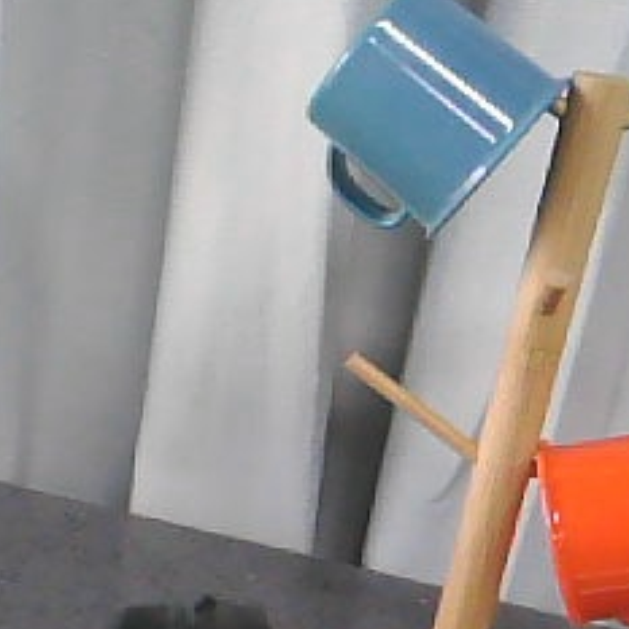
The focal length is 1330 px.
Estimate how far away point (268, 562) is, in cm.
70.3
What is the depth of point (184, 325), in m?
0.705
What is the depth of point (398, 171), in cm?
48.5
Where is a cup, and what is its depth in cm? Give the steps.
Position in the image: (425, 103)
Edge pixels: (345, 198), (489, 30)
Size in pixels = sqrt((489 - 345)**2 + (198 - 30)**2) = 221 px
Real size ~ 8.4 cm
Depth = focal length * real size / size in pixels = 1330 * 8.4 / 221 = 50.6 cm
